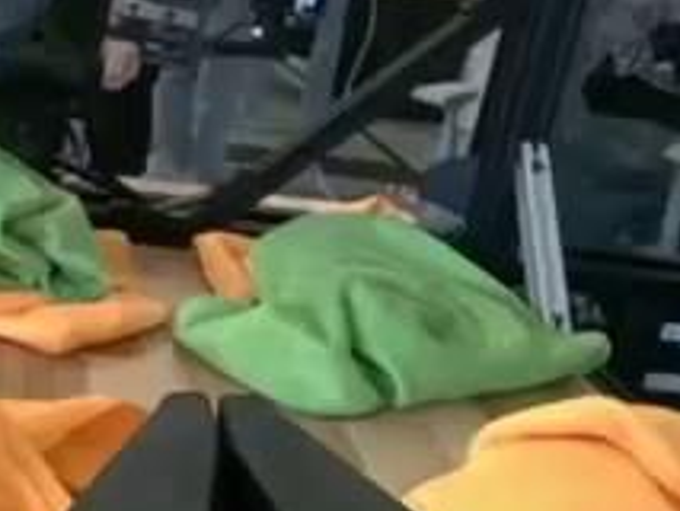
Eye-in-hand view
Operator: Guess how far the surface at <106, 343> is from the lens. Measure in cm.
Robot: It's roughly 57.8 cm from the lens.
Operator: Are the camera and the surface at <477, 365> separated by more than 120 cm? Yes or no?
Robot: No
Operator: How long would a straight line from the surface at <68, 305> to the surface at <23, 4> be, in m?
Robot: roughly 0.173 m
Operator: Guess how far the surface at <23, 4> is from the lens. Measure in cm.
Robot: Close to 52.4 cm.
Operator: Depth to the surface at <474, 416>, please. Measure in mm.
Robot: The depth is 591 mm.
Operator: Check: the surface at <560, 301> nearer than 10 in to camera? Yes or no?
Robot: No
